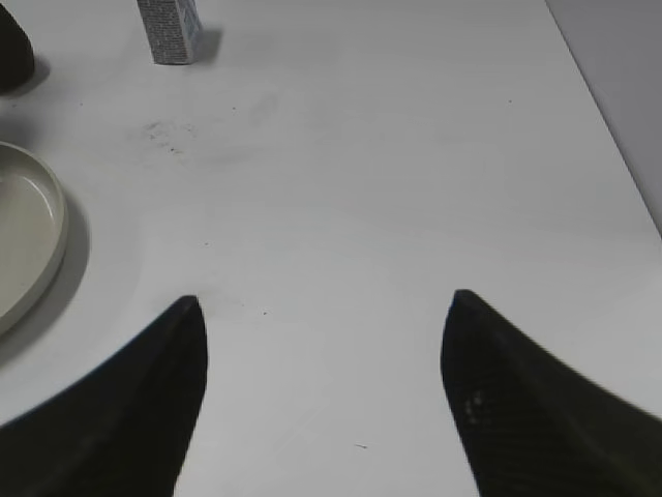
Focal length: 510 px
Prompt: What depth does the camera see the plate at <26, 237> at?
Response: 16.6 inches

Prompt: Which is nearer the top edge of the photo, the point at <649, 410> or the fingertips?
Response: the fingertips

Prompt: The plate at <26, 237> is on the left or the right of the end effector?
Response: left

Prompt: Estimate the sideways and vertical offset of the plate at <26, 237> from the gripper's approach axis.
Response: 9.6 inches to the left and 4.2 inches down

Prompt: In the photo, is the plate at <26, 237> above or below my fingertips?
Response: above

